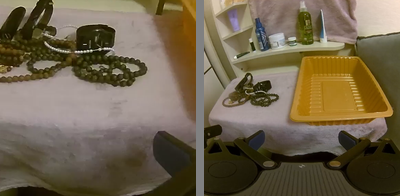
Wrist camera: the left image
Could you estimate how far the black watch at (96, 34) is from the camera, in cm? 34.2cm.
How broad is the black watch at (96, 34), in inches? 2.1in.
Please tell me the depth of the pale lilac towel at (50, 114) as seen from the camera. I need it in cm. 28.0cm.
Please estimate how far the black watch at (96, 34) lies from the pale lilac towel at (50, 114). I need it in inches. 5.1in.
